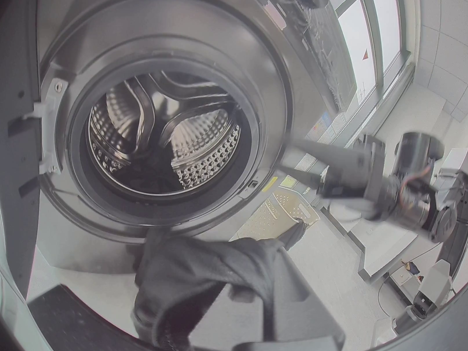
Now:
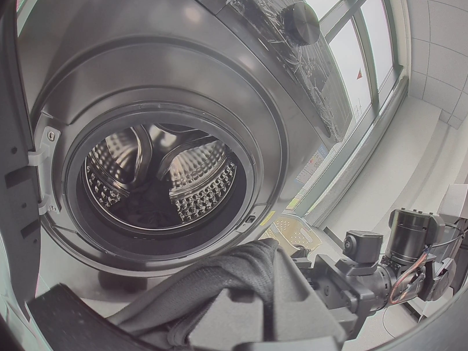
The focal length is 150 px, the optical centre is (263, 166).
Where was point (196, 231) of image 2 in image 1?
[198, 197]
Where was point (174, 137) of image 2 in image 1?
[177, 105]
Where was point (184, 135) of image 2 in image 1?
[187, 103]
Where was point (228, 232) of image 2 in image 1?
[230, 197]
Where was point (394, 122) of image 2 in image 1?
[398, 107]
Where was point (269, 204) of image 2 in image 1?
[272, 169]
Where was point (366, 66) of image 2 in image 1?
[372, 47]
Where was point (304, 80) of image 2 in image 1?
[312, 41]
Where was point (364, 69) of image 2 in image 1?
[370, 50]
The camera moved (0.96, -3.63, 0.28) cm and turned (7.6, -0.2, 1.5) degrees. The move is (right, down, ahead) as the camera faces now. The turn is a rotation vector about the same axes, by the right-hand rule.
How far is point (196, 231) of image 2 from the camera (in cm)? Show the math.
In image 1: (198, 197)
Lens distortion: too large to triangulate
Depth by eye: about 34.0 cm
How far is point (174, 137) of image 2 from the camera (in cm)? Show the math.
In image 1: (177, 105)
Lens distortion: too large to triangulate
Depth by eye: about 41.3 cm
